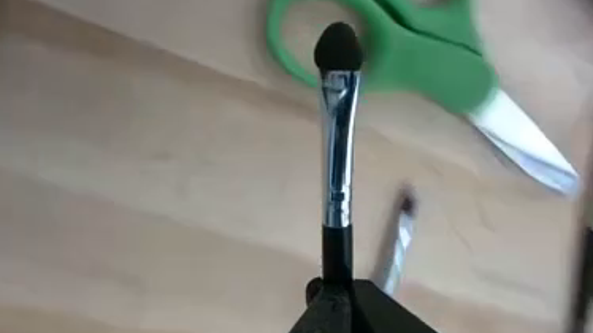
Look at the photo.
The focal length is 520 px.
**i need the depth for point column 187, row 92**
Approx. 13.9 centimetres

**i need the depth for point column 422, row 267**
Approx. 17.7 centimetres

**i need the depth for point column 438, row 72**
Approx. 14.1 centimetres

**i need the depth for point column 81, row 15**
Approx. 12.6 centimetres

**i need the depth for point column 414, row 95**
Approx. 15.1 centimetres

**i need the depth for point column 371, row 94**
Approx. 14.9 centimetres

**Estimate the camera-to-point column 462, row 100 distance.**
Approx. 14.6 centimetres

